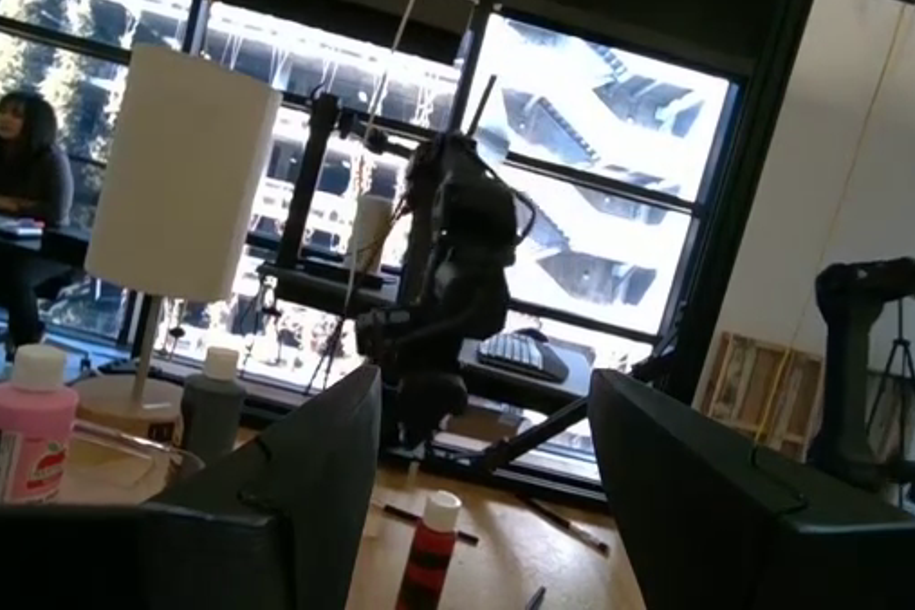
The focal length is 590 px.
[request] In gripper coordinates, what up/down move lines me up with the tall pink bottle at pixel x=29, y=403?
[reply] Down by 12.7 cm.
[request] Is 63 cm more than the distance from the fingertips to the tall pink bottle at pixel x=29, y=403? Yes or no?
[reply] Yes.
